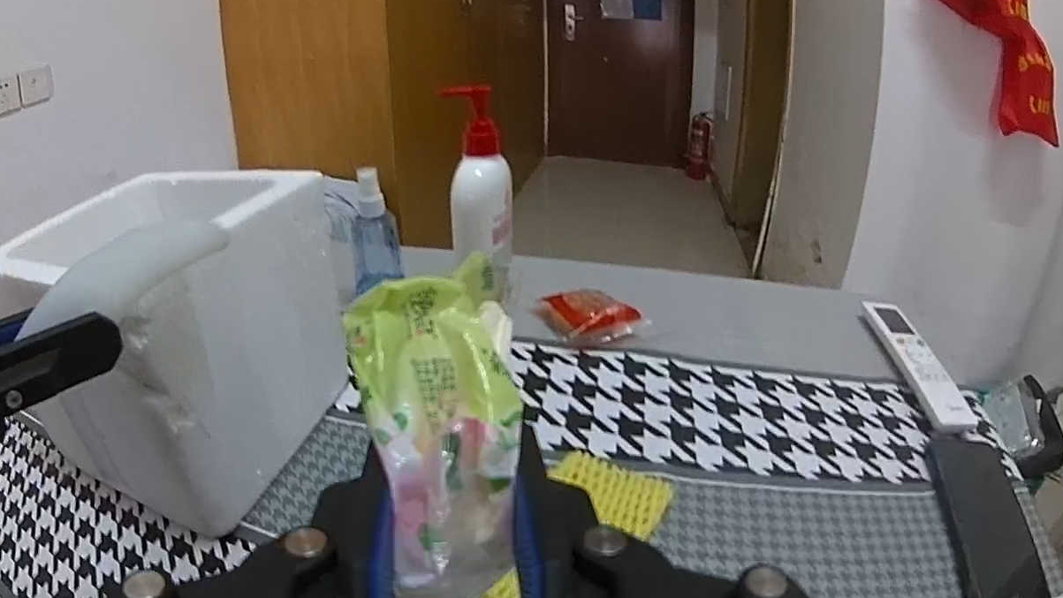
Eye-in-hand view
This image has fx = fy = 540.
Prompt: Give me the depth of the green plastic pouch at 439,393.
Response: 112 mm.

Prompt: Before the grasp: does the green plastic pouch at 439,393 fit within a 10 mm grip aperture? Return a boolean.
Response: False

